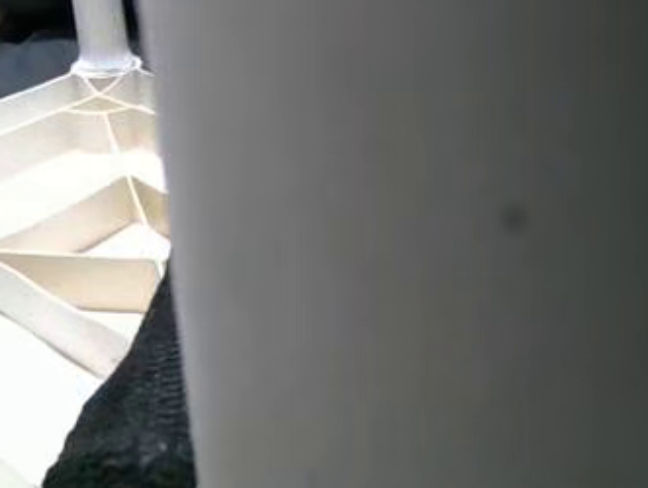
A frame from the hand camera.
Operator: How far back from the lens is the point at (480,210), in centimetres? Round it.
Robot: Around 5 cm.
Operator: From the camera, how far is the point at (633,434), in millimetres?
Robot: That's 52 mm.
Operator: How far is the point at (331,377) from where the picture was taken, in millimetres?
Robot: 56 mm or so.
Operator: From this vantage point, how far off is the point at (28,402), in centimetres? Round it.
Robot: 32 cm from the camera.
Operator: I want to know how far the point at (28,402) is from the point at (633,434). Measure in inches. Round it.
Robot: Around 12 in, point to point.
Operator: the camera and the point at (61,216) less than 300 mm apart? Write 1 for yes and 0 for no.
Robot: 0
